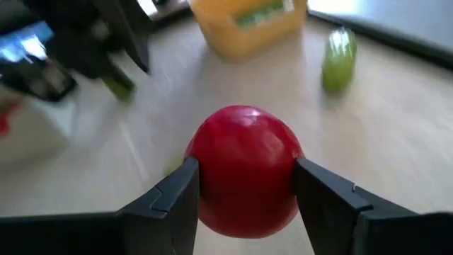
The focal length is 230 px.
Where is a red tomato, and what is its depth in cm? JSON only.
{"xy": [244, 147], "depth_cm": 9.9}
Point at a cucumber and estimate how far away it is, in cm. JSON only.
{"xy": [338, 64], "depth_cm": 29.8}
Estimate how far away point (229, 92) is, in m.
0.36
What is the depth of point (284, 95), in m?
0.34
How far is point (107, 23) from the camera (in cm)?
20.4
